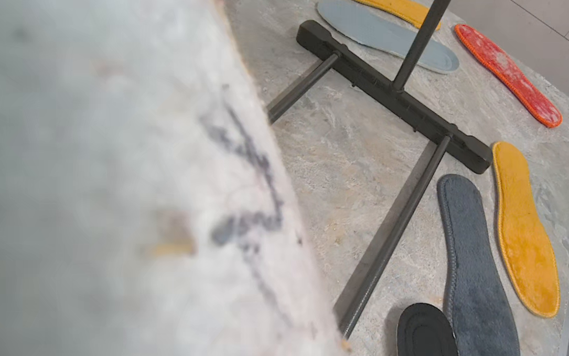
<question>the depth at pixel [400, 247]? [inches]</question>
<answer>approximately 14.4 in</answer>
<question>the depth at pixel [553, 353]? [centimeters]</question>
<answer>approximately 33.1 cm</answer>
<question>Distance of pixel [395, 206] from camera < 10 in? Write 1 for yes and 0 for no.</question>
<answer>0</answer>
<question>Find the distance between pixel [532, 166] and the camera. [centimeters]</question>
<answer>approximately 47.7 cm</answer>
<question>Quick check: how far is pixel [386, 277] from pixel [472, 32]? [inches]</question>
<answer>approximately 19.8 in</answer>
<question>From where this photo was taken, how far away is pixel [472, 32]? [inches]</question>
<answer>approximately 24.0 in</answer>
